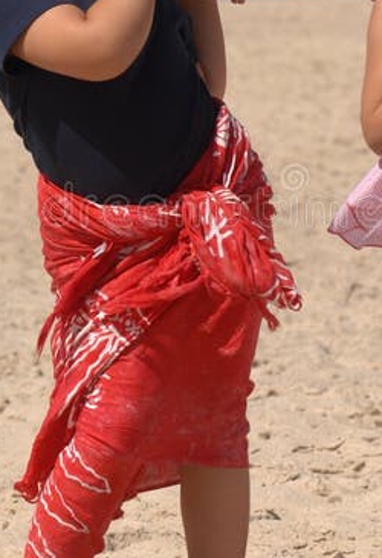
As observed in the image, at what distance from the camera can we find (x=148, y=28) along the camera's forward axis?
5960 millimetres

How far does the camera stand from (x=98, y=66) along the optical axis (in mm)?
5970

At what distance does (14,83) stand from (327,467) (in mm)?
2789

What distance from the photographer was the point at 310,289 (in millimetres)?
13596

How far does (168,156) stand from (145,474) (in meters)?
0.62

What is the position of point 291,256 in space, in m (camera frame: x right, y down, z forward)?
(0.45, -0.10, 15.14)

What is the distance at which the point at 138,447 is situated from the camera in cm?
637

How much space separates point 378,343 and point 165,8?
531 cm

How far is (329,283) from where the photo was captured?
1381 cm

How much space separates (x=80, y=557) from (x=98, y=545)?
0.07 metres

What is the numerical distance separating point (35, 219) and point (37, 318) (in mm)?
4591

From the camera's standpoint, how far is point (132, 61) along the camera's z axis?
19.9 ft

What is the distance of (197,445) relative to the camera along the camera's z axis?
6483 mm

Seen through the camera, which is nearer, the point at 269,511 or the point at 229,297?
the point at 229,297

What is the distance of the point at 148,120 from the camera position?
6.32 metres

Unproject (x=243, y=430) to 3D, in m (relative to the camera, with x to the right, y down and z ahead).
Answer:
(0.10, 0.30, 6.61)

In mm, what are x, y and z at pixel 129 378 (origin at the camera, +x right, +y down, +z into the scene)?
(-118, 189, 6356)

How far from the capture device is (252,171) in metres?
6.66

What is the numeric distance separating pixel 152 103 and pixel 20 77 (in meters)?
0.25

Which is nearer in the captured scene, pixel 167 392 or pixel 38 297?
pixel 167 392

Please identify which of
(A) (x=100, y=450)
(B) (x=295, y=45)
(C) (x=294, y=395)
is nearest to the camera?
(A) (x=100, y=450)

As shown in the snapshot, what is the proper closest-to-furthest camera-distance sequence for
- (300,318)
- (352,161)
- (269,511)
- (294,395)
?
(269,511) < (294,395) < (300,318) < (352,161)

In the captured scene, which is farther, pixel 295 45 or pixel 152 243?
pixel 295 45
